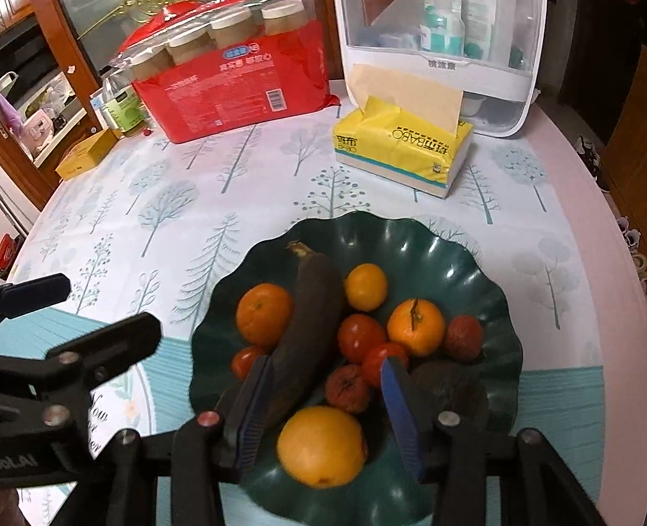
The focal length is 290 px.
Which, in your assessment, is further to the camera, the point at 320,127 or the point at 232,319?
the point at 320,127

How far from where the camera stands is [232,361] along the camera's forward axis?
0.203 meters

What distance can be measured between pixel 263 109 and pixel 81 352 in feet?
1.358

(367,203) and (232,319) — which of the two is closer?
(232,319)

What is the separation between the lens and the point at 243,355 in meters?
0.192

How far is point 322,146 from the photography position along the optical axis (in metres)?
0.349

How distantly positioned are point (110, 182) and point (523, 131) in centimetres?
70.8

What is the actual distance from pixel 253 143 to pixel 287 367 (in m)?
0.324

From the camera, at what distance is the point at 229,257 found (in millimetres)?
273

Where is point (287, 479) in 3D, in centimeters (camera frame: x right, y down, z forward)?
(-2.4, 13.9, 15.0)

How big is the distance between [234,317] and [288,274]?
0.056 meters

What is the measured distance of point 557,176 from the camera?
278mm

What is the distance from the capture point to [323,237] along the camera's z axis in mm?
243

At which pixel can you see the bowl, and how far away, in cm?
(453, 278), 20.8 cm

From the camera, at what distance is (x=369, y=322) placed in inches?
7.24

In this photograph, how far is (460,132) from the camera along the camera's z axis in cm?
25.7

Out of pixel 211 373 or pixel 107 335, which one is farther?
pixel 211 373

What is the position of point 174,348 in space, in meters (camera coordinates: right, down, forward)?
(-0.134, 0.074, 0.228)
